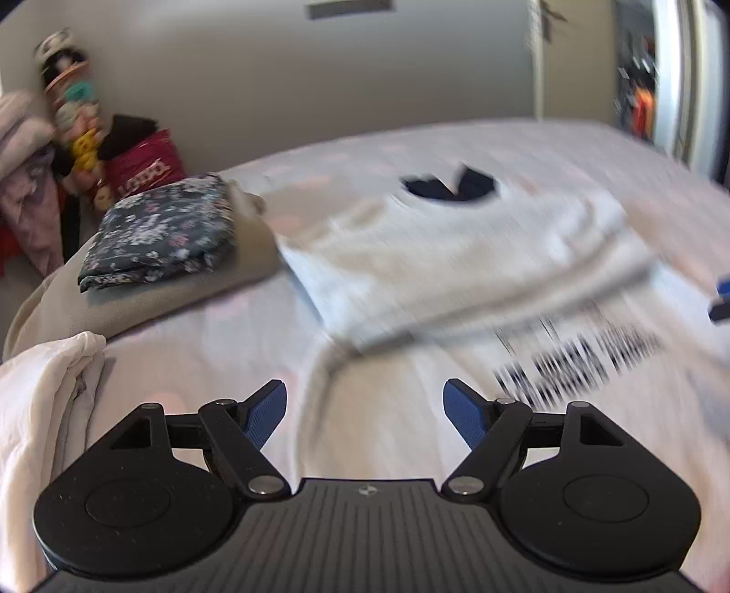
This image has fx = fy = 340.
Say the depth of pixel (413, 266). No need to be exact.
36 cm
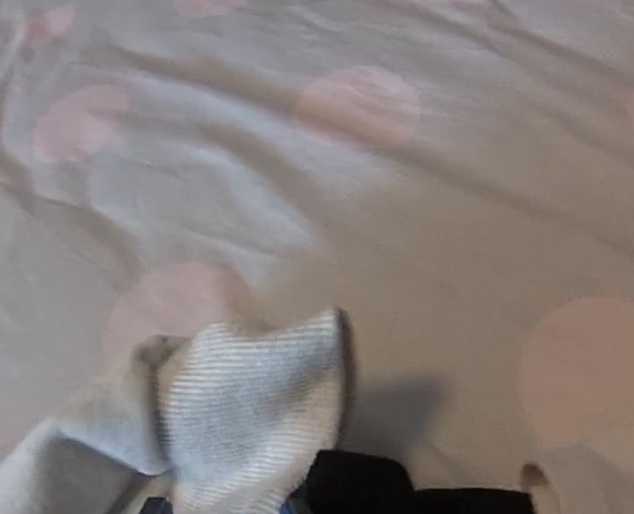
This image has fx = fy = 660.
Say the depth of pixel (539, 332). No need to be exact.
24 cm
